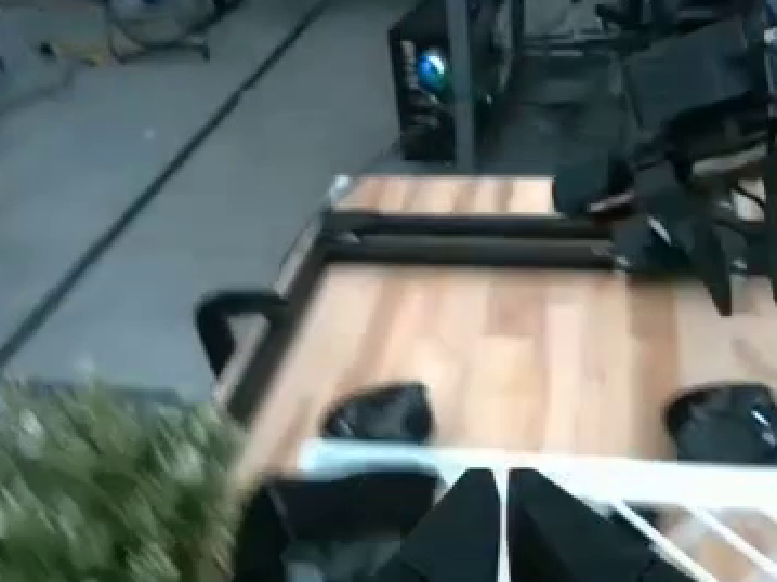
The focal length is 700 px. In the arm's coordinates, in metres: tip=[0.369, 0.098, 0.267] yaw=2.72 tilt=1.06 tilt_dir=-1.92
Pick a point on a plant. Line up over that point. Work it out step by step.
Plant: pixel (68, 548)
Where the gripper would land: below the image
Gap right in the image ≈ -0.183 m
Gap up in the image ≈ 0.078 m
Image right, in the arm's axes = (cos(yaw), sin(yaw)) = (cos(2.72), sin(2.72)) = (-0.912, 0.409)
Image up, in the arm's axes = (-sin(yaw), cos(yaw)) = (-0.409, -0.912)
Move = gap right × image right + gap up × image up = -0.183 × (-0.912, 0.409) + 0.078 × (-0.409, -0.912) = (0.135, -0.146) m
Goal = tip + move = (0.369, 0.098) + (0.135, -0.146) = (0.504, -0.048) m
Distance to move = √(0.135² + (-0.146)²) = 0.199 m
Lined up before the move (within 0.02 m)? 0.199 ≥ 0.02, so no
